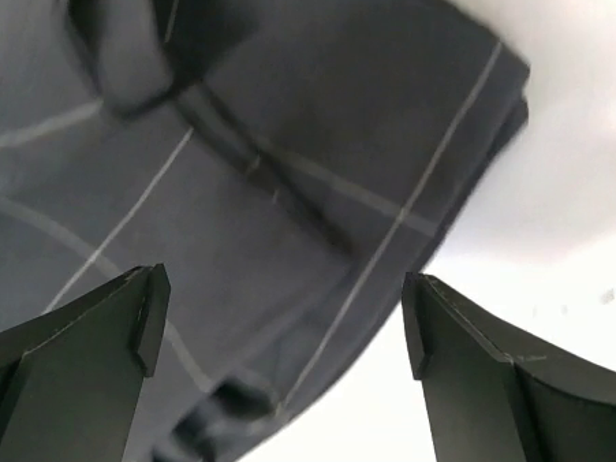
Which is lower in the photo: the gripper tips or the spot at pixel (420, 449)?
The spot at pixel (420, 449) is lower in the photo.

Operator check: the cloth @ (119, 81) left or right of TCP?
left

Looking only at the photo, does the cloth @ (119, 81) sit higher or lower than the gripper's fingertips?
The cloth @ (119, 81) is higher in the photo.

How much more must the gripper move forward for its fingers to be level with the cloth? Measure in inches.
1.0 inches in the pointing direction.

